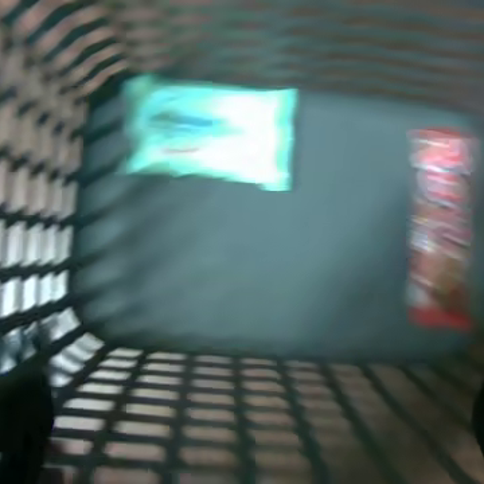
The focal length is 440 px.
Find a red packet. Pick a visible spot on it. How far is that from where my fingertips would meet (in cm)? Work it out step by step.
Where the fingertips would meet: pixel (254, 397), depth ~ 9.5 cm
Red packet: pixel (438, 297), depth ~ 39.1 cm
Forward = object depth - fingertip depth = 39.1 - 9.5 = 29.6 cm
Right of the fingertips ~ 16.2 cm
Down from the fingertips ~ 1.6 cm
Distance = sqrt(forward**2 + right**2 + down**2) = sqrt(29.6**2 + 16.2**2 + 1.6**2) = 33.8 cm
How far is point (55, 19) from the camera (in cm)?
26.8
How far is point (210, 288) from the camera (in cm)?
37.8
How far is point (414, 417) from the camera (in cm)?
29.2
